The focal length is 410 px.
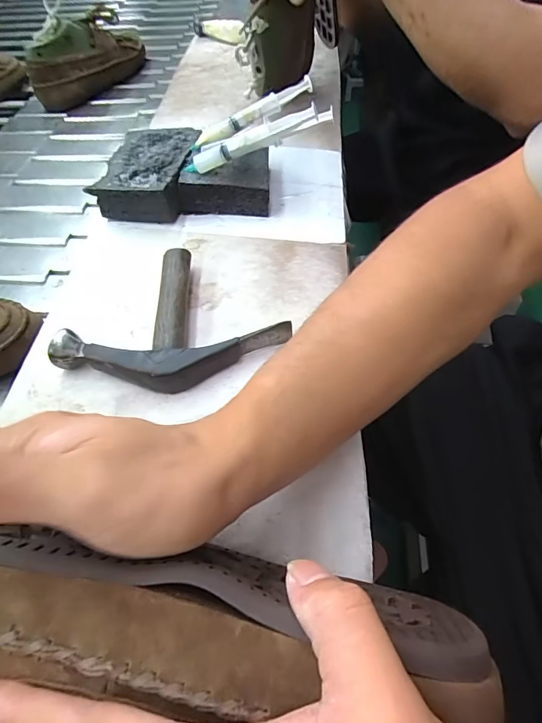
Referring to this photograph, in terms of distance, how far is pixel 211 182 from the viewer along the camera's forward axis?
1.296ft

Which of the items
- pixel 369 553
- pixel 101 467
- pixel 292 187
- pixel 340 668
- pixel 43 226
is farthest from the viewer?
pixel 43 226

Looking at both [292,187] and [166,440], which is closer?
[166,440]

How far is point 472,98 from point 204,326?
0.394 meters

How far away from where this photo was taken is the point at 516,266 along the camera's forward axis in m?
0.259

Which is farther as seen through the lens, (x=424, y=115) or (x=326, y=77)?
(x=424, y=115)

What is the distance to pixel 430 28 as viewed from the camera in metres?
0.406

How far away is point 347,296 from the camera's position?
0.242 metres

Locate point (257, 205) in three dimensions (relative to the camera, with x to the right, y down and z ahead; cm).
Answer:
(-1.3, -15.2, 40.4)

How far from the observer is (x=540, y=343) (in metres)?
0.406

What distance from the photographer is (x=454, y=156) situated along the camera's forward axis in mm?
689

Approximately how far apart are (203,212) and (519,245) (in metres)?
0.286

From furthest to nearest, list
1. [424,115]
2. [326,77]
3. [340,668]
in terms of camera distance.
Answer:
[424,115]
[326,77]
[340,668]

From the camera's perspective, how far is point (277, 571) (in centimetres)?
20.5

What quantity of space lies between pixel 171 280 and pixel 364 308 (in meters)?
0.169

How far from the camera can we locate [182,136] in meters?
0.450

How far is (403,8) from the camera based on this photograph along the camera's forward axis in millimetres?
413

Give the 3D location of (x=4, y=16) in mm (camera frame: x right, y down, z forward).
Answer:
(-739, -955, 1146)

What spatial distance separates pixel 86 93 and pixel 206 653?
87.3 centimetres

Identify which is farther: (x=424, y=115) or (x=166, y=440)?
(x=424, y=115)

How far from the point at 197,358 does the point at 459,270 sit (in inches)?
6.83

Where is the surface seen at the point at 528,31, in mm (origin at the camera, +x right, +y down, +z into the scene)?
(248, -318, 400)

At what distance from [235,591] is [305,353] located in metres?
0.113
